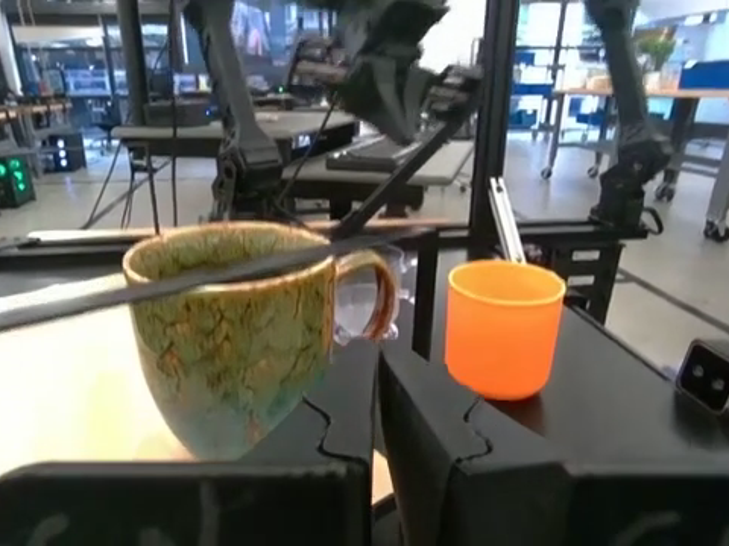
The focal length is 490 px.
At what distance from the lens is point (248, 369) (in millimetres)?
209

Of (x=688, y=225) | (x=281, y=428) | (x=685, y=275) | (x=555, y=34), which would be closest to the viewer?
(x=281, y=428)

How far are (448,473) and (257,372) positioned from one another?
16.0cm

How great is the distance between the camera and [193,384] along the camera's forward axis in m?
0.211

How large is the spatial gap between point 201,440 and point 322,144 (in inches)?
41.58

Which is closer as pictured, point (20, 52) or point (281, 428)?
point (281, 428)

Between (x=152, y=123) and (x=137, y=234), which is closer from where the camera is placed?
(x=137, y=234)

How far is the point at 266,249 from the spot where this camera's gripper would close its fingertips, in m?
0.184

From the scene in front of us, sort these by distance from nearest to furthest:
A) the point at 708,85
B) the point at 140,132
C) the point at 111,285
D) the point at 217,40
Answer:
the point at 111,285
the point at 217,40
the point at 140,132
the point at 708,85

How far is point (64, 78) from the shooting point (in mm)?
4405

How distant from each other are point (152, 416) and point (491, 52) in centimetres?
63.1

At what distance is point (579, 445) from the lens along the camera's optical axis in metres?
0.349

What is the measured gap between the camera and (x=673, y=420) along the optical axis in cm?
37.8

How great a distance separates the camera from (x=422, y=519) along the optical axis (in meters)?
0.075

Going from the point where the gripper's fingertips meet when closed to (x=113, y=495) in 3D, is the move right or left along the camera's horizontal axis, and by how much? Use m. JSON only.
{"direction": "left", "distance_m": 0.020}

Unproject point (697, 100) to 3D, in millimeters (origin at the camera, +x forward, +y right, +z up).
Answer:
(3924, 2541, 1320)

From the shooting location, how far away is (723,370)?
37.0 cm

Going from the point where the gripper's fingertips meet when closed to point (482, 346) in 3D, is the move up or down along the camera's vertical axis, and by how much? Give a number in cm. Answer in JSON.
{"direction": "down", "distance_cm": 3.5}

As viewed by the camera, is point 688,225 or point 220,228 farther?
point 688,225

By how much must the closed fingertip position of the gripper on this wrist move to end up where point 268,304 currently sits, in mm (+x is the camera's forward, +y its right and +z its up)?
(93, -43, 7)

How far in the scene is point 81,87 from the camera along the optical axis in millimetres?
4478

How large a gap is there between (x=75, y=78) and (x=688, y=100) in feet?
17.268

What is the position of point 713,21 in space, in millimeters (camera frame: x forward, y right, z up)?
(3932, 2651, 1921)

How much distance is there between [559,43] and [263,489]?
5.495m

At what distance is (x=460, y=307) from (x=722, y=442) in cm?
20.2

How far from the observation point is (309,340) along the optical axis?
224mm

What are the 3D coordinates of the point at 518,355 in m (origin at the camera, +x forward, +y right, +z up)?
(0.372, 0.113, -0.061)
